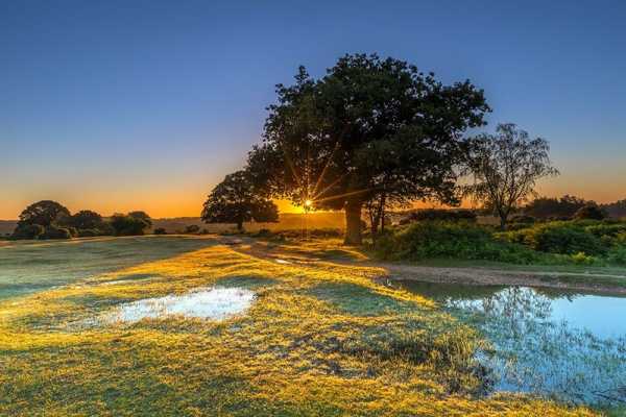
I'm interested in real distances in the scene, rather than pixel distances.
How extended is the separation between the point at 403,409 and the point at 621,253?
21420mm

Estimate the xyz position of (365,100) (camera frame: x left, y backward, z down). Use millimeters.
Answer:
(-3598, -25562, -7374)

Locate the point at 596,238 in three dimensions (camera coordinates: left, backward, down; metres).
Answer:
(-16.92, -22.36, 1.78)

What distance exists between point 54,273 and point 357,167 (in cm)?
1891

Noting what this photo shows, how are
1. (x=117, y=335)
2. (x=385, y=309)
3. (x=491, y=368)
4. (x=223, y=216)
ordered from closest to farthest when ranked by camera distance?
(x=491, y=368) → (x=117, y=335) → (x=385, y=309) → (x=223, y=216)

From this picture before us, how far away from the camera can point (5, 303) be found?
11023 mm

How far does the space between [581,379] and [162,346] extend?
6629 millimetres

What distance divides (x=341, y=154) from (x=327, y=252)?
7598 mm

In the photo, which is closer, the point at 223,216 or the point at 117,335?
the point at 117,335

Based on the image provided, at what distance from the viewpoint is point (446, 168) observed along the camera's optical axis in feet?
86.5

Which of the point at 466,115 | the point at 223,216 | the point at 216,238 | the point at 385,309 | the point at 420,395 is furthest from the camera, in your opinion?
the point at 223,216

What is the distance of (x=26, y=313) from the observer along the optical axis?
9484 millimetres

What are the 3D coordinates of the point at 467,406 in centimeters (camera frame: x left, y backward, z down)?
(-187, -453, 239)

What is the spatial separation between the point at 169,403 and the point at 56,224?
7510 centimetres

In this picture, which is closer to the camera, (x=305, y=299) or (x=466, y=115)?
(x=305, y=299)

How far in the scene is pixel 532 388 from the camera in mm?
5070

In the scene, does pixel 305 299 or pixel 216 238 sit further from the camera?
pixel 216 238

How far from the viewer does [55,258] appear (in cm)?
2559

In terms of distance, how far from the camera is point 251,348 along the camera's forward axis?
658 centimetres

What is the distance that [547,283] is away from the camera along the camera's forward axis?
552 inches

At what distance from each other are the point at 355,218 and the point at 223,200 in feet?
135

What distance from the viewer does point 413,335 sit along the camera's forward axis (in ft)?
24.0

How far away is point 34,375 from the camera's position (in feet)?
17.5
